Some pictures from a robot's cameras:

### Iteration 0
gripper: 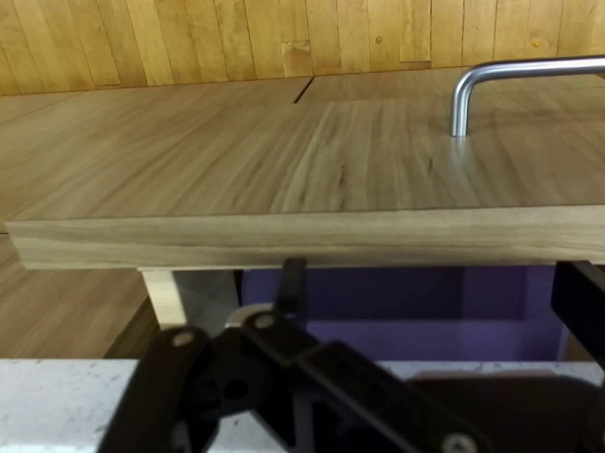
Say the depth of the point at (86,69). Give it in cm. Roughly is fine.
Around 92 cm
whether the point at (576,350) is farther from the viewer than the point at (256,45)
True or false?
False
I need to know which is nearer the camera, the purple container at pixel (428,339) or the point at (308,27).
The purple container at pixel (428,339)
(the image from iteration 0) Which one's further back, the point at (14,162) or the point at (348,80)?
The point at (348,80)

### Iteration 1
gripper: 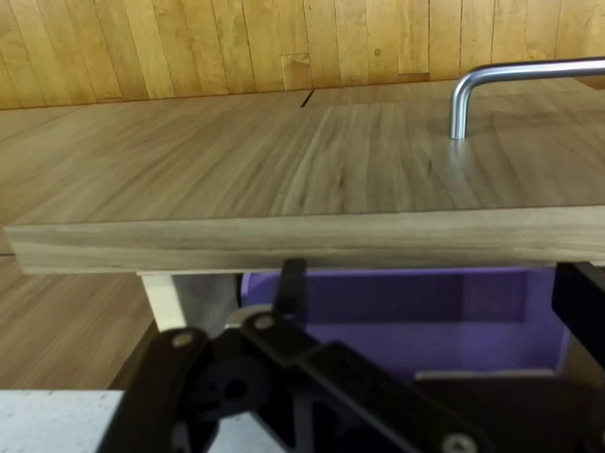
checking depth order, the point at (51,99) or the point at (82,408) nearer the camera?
The point at (82,408)
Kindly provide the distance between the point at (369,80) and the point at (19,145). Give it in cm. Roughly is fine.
Around 55 cm
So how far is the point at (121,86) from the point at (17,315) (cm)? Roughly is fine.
Around 73 cm

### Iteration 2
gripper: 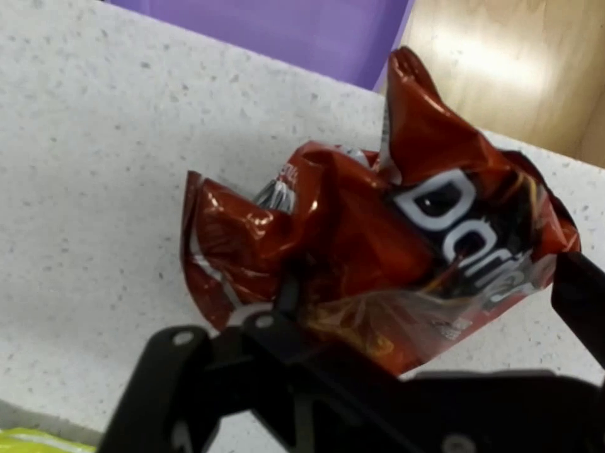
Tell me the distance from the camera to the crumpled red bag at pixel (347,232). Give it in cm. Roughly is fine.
Around 14 cm
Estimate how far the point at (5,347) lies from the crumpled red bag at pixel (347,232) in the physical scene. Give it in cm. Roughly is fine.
Around 17 cm
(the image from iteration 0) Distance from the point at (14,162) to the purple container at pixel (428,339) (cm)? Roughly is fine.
Around 49 cm

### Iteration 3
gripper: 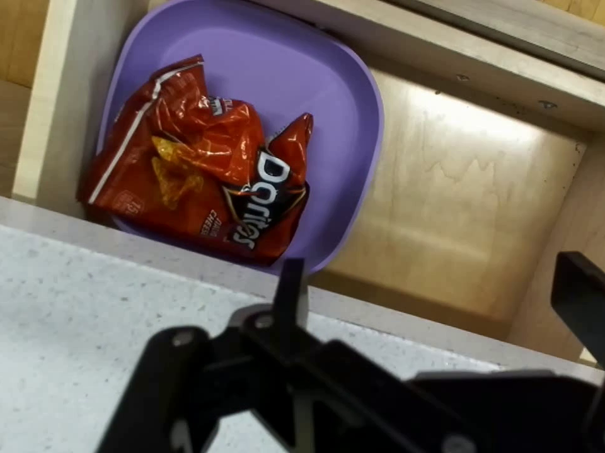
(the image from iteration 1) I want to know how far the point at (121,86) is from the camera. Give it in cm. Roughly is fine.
Around 92 cm

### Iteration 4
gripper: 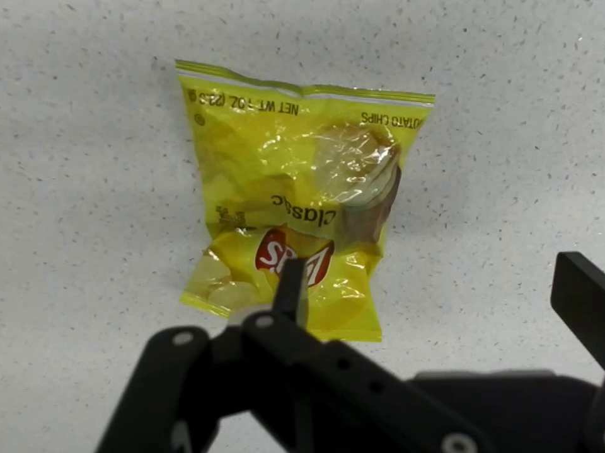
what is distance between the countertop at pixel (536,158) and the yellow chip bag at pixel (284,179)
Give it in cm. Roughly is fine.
Around 15 cm

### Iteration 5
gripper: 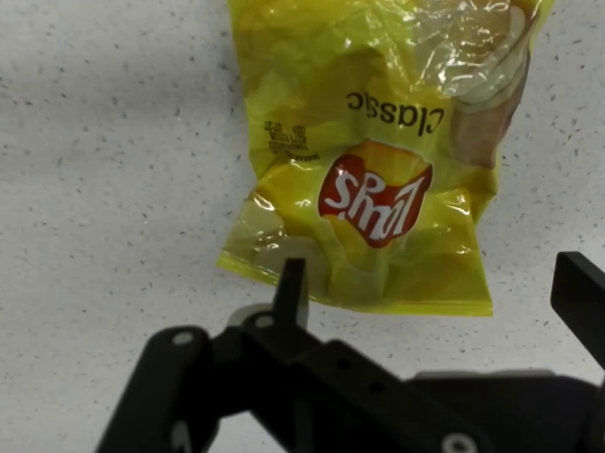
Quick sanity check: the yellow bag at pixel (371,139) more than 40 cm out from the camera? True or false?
False
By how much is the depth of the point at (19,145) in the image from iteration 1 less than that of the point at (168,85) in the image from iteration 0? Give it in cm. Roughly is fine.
21 cm
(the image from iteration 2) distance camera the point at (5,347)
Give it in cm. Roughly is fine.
Around 22 cm
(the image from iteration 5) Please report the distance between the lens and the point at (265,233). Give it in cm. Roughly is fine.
Around 21 cm
